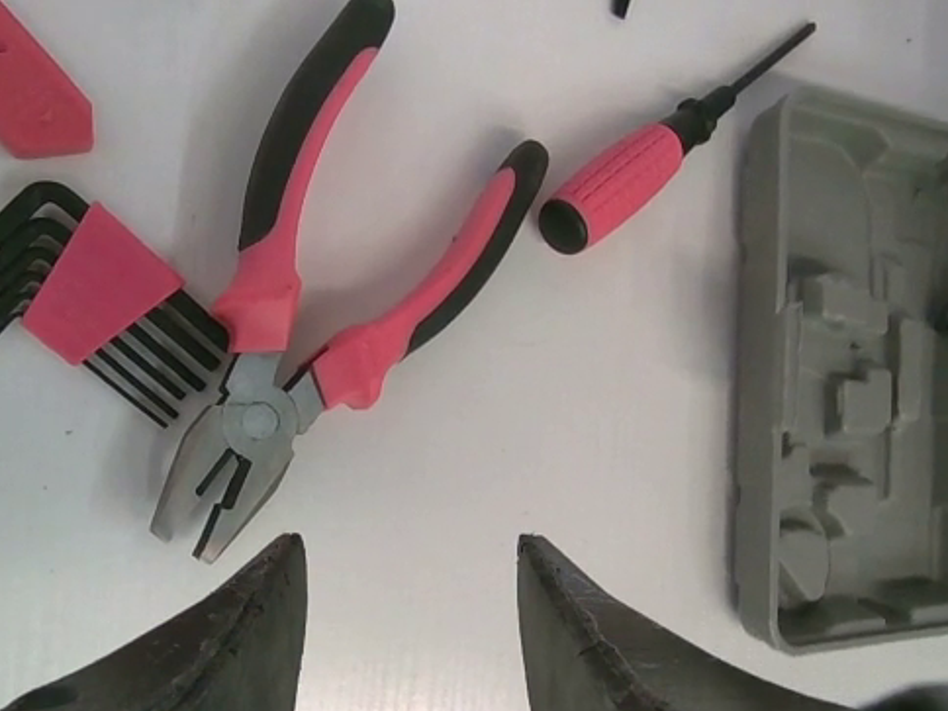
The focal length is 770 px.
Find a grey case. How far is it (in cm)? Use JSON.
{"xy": [888, 516], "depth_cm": 30.0}
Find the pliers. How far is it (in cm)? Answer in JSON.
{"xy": [234, 453], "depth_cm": 19.4}
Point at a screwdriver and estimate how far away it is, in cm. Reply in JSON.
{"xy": [631, 173], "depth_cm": 23.9}
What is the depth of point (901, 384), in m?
0.300
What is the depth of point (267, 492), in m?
0.198
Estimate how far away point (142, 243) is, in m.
0.190
